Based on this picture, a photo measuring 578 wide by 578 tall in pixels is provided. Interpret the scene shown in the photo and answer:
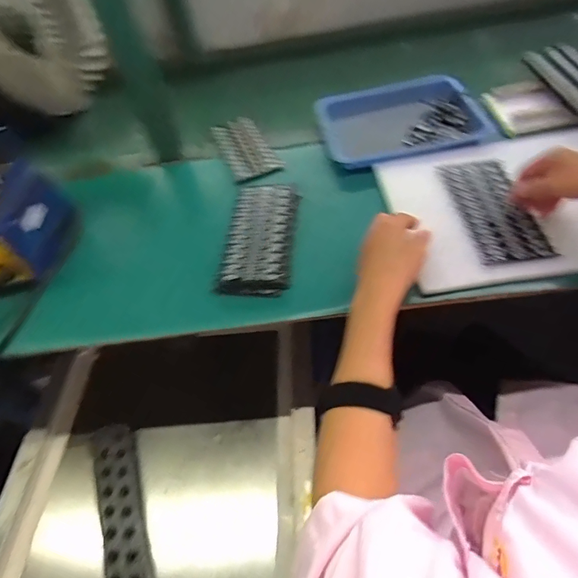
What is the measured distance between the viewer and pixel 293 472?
551mm

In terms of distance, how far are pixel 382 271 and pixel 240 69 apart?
0.722 metres

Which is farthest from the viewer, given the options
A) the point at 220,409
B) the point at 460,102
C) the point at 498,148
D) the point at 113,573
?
the point at 220,409

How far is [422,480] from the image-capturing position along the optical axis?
49.1cm

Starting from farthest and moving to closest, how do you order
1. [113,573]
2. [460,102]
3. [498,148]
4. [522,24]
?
[522,24]
[460,102]
[498,148]
[113,573]

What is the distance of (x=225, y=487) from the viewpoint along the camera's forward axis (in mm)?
552

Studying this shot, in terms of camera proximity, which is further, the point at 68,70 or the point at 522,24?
the point at 522,24

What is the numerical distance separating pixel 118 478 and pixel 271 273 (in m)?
0.343

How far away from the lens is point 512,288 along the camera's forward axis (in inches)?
17.93

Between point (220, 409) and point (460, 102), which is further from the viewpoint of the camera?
point (220, 409)

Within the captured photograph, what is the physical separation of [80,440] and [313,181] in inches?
20.13

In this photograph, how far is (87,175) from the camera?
2.451 ft

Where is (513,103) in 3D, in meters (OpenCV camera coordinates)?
(0.322, -0.266, 0.613)

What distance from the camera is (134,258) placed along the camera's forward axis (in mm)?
633

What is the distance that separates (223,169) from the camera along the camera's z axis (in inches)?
25.26

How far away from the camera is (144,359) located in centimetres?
67.2

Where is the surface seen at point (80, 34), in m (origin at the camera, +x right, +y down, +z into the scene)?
(-0.286, -0.348, 0.571)

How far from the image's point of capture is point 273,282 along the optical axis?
1.585 feet

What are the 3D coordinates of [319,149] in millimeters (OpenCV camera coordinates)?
(45, -209, 635)

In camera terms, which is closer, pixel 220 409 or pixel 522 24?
pixel 220 409

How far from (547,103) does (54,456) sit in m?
0.861

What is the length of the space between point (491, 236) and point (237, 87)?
70.1cm

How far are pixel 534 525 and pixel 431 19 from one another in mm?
964
